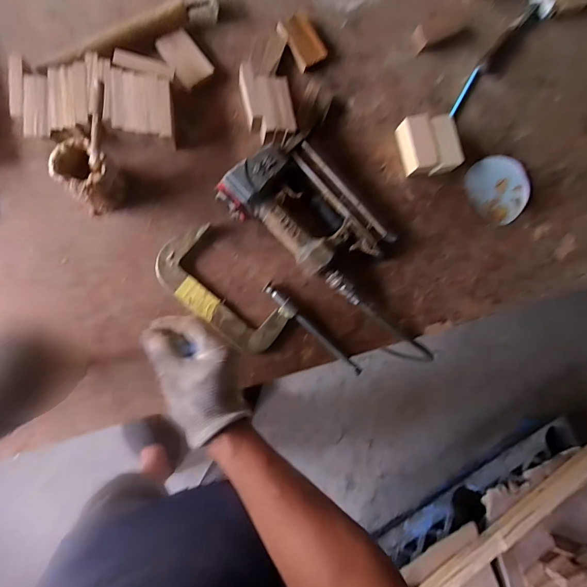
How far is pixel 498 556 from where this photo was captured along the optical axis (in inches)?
48.67

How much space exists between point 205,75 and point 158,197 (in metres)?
0.20

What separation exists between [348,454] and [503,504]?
0.55 metres

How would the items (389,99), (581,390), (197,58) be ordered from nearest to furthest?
(197,58) → (389,99) → (581,390)

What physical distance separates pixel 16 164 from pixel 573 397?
1762mm

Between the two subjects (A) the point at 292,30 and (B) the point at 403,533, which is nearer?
(A) the point at 292,30

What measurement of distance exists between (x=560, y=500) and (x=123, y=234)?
65.50 inches

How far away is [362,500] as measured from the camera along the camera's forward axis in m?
1.26

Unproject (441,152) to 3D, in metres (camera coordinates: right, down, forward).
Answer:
(0.238, -0.226, 0.582)

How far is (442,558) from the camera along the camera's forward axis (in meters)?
1.22

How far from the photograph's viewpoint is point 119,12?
53.4 cm

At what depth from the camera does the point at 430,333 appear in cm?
136.5

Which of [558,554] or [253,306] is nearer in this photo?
[253,306]

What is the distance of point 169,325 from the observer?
0.41 m

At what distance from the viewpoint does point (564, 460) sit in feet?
4.29

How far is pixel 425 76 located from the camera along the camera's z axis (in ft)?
2.04

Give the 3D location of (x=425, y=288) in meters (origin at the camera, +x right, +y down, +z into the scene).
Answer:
(0.218, -0.009, 0.600)

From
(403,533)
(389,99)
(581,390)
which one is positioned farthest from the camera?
(581,390)

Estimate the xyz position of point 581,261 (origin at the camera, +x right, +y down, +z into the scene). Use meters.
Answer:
(0.519, -0.058, 0.656)

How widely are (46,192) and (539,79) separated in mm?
830

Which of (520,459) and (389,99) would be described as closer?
(389,99)

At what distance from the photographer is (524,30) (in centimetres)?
65.2

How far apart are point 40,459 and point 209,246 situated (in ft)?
3.68
